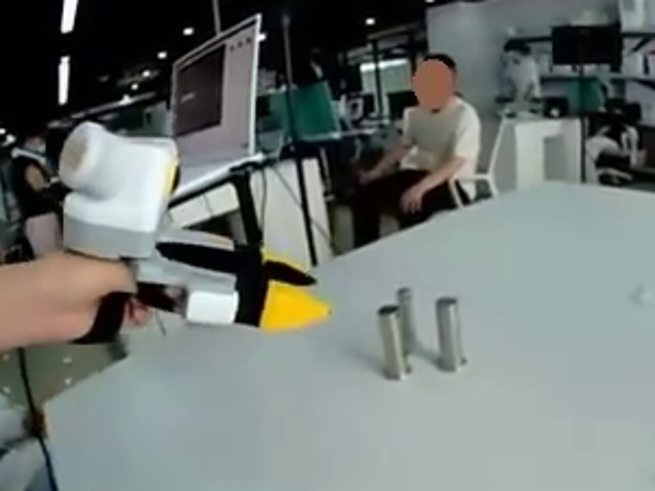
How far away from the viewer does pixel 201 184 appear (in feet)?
2.232

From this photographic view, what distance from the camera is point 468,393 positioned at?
34.7 centimetres

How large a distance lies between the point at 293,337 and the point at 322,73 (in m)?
1.765

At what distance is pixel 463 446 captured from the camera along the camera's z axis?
0.952ft

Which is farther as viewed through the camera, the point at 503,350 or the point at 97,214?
the point at 503,350

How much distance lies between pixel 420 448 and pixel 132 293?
22.4 centimetres

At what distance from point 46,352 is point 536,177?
3.913 metres

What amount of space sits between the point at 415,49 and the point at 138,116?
12.421ft

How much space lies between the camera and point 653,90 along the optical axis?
13.657 feet

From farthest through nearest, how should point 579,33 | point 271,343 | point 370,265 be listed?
point 579,33
point 370,265
point 271,343

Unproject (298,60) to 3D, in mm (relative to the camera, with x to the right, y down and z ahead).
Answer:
(-169, -845, 2004)

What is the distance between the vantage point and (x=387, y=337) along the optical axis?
38.2 centimetres

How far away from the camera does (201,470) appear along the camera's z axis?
0.322 metres

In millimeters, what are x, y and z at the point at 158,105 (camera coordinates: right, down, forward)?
(-2268, -1845, 5595)

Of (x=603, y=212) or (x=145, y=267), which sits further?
(x=603, y=212)

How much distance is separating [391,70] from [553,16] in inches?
88.73

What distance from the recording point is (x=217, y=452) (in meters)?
0.339

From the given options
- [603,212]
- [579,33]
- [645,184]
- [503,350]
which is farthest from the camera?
[645,184]

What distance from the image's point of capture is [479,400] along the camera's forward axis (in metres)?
0.336

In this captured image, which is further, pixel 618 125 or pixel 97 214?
pixel 618 125

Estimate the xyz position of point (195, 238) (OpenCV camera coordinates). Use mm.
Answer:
(-96, -7, 327)

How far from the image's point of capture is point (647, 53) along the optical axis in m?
4.154

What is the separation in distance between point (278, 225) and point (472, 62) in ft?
15.699
